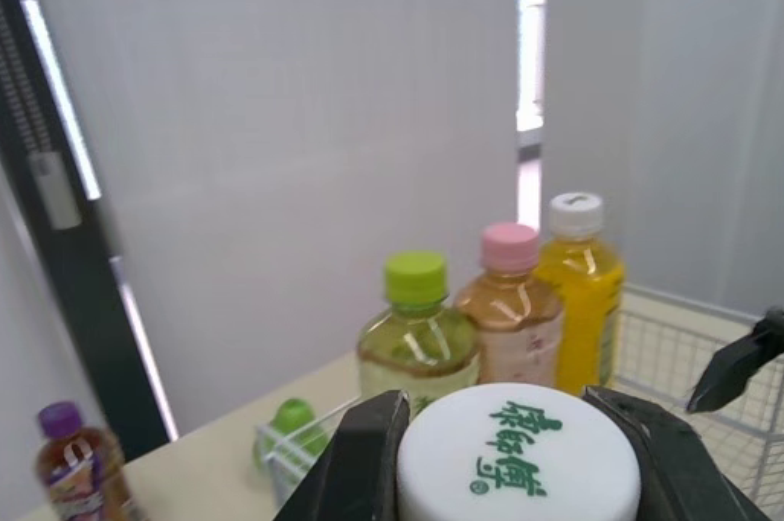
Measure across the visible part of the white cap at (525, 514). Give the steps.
Real size ≈ 2.8 cm
Opposite edges: (400, 514), (635, 514)
Apparent size = 635 - 400 = 235 px
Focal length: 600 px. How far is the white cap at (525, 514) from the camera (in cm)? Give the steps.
Depth = focal length · real size / apparent size = 600 · 2.8 / 235 = 7.1 cm
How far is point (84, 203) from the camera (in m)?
0.613
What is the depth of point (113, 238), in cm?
65.7
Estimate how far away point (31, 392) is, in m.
0.687
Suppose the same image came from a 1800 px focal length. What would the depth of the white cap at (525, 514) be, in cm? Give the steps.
Depth = focal length · real size / apparent size = 1800 · 2.8 / 235 = 21.4 cm
